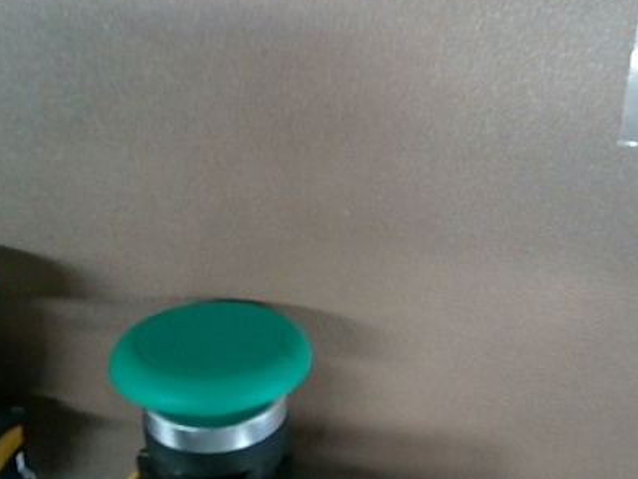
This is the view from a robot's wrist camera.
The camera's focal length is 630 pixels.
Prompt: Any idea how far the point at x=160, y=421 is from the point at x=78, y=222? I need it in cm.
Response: 4.8

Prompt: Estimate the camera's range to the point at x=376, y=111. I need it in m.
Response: 0.129

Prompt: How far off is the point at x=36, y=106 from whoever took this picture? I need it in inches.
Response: 5.2

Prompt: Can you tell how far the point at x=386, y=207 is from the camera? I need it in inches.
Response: 5.3

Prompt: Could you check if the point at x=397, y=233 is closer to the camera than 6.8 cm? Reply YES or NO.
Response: NO

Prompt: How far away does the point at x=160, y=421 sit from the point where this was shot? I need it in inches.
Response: 4.6

